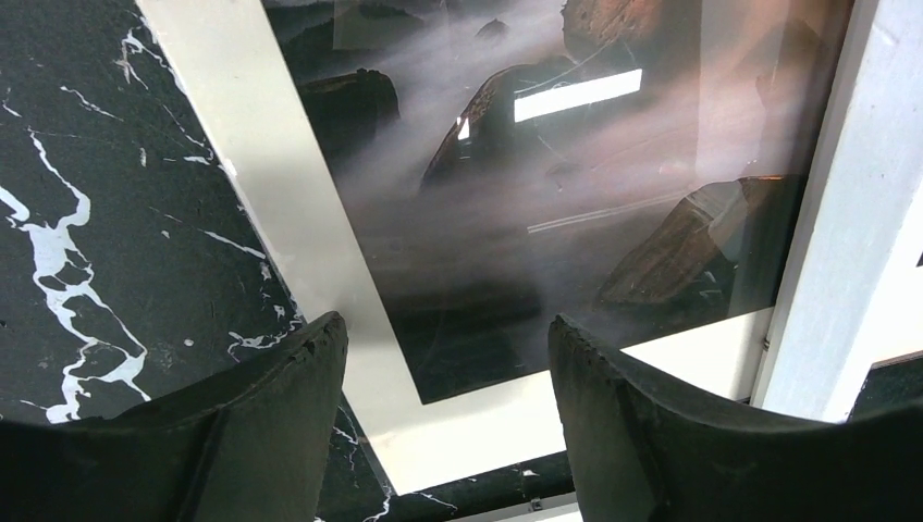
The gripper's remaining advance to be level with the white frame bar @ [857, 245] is 2.6 cm.
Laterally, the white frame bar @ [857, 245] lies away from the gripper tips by 14.1 cm right.
